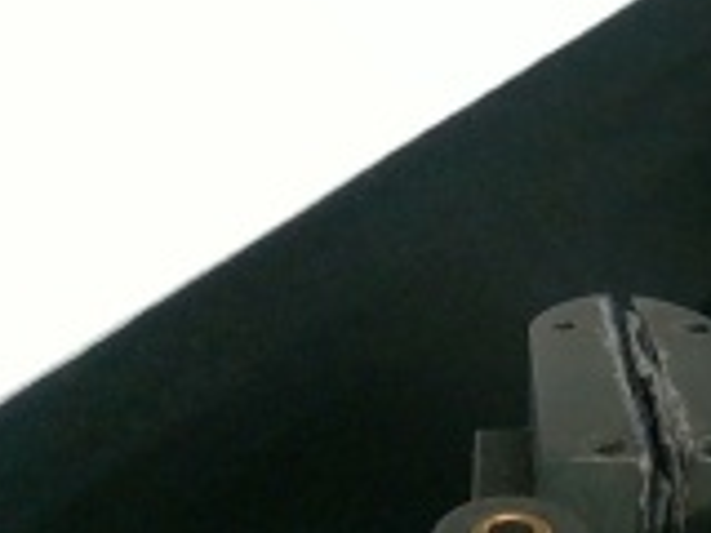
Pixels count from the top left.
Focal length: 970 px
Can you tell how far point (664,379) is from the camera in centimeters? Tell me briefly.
Maybe 9.3 centimeters.

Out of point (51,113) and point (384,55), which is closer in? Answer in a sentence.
The nearer one is point (51,113).

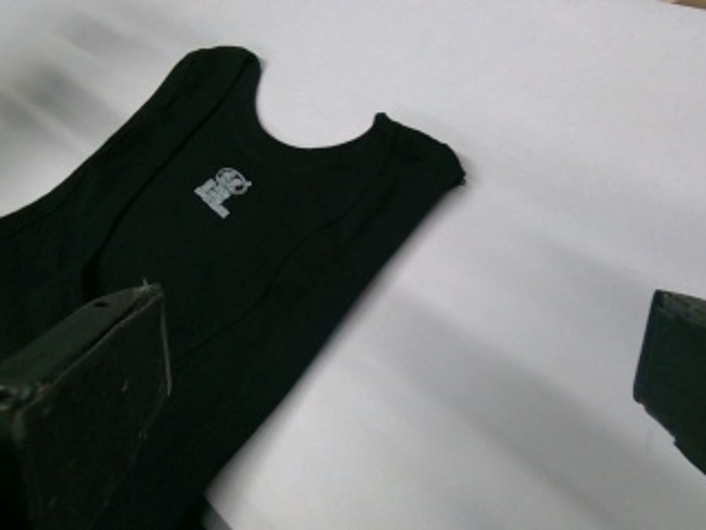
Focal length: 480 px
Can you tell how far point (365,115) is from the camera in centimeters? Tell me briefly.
Maybe 24.6 centimeters.

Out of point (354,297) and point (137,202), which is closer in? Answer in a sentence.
The nearer one is point (354,297).

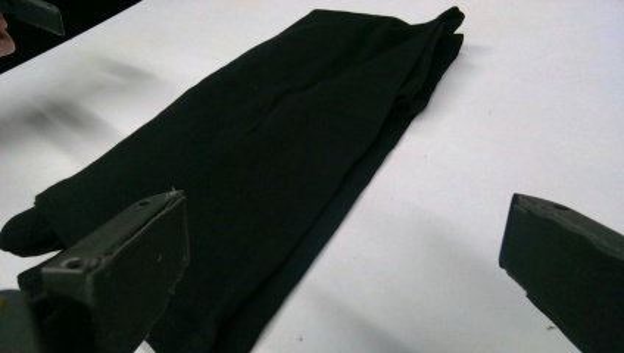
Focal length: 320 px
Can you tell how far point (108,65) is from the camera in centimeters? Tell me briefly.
Maybe 41.9 centimeters.

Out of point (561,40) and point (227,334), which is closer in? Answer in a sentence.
The nearer one is point (227,334).

